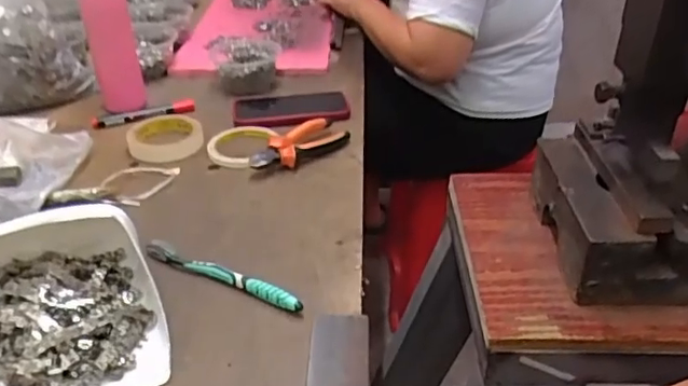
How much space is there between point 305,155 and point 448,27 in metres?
0.417

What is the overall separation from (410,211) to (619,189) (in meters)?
0.941

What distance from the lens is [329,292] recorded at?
1.926 ft

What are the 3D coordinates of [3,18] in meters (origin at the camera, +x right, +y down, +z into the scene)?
(-0.475, -0.243, 0.865)

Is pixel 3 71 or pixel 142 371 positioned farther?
pixel 3 71

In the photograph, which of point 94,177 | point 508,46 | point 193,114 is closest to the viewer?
point 94,177

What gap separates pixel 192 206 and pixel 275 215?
0.317 feet

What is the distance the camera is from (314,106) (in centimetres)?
96.8

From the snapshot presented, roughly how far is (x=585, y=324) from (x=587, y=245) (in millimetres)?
77

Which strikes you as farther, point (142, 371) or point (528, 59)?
point (528, 59)

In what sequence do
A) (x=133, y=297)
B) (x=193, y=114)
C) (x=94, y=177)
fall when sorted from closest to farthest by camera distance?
(x=133, y=297) → (x=94, y=177) → (x=193, y=114)

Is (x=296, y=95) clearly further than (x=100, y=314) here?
Yes

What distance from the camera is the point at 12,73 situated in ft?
2.866

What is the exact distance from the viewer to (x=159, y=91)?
1.024m

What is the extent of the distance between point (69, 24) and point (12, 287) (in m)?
0.764

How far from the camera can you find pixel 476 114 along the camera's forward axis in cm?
118.6

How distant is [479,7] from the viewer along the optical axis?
1.034 meters

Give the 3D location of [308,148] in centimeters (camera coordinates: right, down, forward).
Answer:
(-4.5, -5.7, 79.6)

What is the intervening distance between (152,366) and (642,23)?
55.4 centimetres

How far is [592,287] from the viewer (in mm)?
605

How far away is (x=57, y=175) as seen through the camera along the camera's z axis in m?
0.731

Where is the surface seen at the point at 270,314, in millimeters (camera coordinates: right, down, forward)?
(-67, 110, 564)

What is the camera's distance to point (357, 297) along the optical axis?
582 mm
